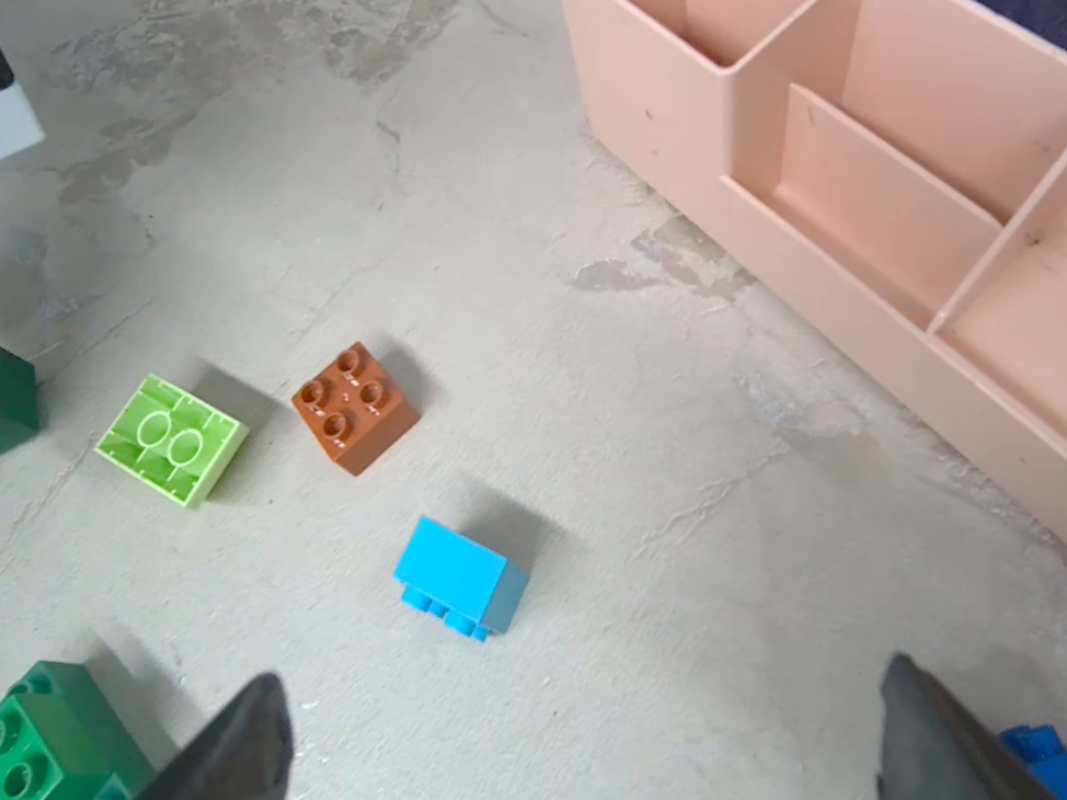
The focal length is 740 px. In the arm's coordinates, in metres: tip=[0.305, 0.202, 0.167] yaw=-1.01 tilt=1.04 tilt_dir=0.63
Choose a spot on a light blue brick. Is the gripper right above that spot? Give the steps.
Light blue brick: at (462, 584)
Where the gripper would land: (641, 782)
Offset right in the picture ~ -0.051 m
Offset up in the picture ~ 0.046 m
Picture right, in the arm's axes = (cos(yaw), sin(yaw)) = (cos(-1.01), sin(-1.01)) = (0.532, -0.847)
Picture up, in the arm's axes = (-sin(yaw), cos(yaw)) = (0.847, 0.532)
Move = offset right * picture right + offset up * picture up = -0.051 * (0.532, -0.847) + 0.046 * (0.847, 0.532) = (0.012, 0.068) m
Target = tip + move = (0.305, 0.202) + (0.012, 0.068) = (0.317, 0.270) m
Length of the move = sqrt(0.012**2 + 0.068**2) = 0.069 m
Lined up (within 0.02 m)? 0.069 >= 0.02, so no
